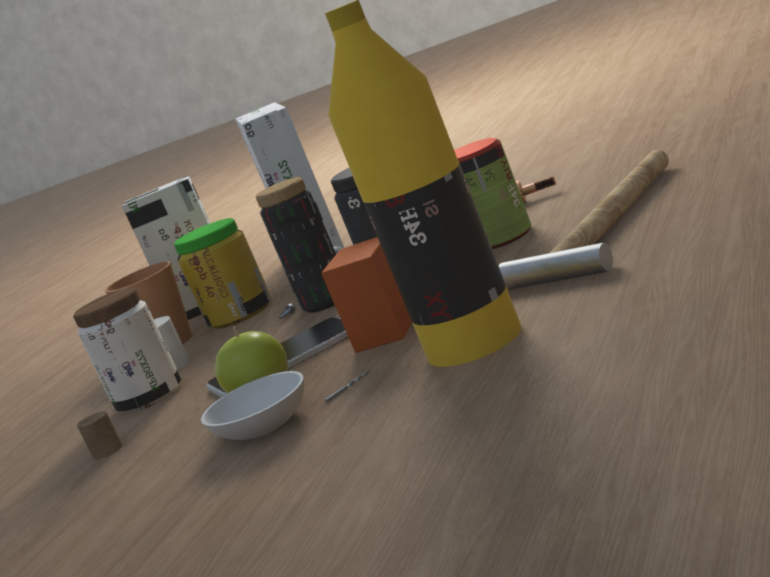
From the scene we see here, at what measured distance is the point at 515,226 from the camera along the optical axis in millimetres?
1303

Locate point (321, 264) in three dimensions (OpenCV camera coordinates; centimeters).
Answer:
(-7.2, -2.7, 133.0)

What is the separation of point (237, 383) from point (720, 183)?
534 mm

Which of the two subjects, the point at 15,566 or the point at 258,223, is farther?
the point at 258,223

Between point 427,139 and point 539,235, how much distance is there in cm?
36.6

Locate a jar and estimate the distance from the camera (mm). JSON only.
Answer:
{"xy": [127, 350], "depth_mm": 1225}

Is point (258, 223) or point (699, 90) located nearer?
point (699, 90)

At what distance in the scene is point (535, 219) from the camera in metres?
1.362

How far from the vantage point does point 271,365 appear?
109.6cm

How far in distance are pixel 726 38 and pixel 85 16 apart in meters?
3.219

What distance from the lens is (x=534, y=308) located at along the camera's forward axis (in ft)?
3.495

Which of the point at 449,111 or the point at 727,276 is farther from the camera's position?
the point at 449,111

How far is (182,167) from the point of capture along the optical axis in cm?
358.2

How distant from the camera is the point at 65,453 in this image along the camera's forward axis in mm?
1207

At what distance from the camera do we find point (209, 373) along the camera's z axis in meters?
1.282

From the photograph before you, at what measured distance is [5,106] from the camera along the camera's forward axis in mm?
4920

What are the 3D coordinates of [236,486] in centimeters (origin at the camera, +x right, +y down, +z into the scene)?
(-11.8, 15.7, 93.8)

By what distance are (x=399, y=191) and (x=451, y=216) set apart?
4.8 cm
